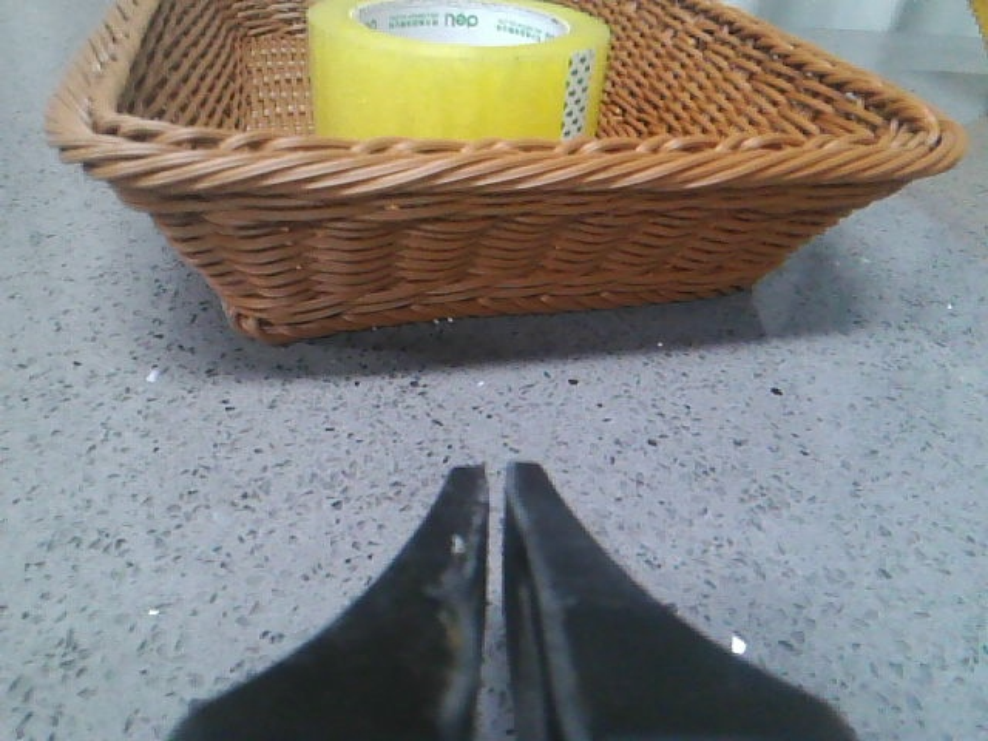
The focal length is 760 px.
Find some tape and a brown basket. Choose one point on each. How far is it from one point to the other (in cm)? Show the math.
Tape: pixel (457, 70), depth ≈ 25.1 cm
Brown basket: pixel (510, 232), depth ≈ 21.0 cm
Gap in the image plane ≈ 6.1 cm
Depth gap = 25.1 − 21.0 = 4.1 cm
Total distance = √(gap in the image plane² + depth gap²) = √(6.1² + 4.1²) = 7.3 cm
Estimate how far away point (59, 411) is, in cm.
20.1
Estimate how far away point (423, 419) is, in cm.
20.9
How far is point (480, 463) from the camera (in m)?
0.198
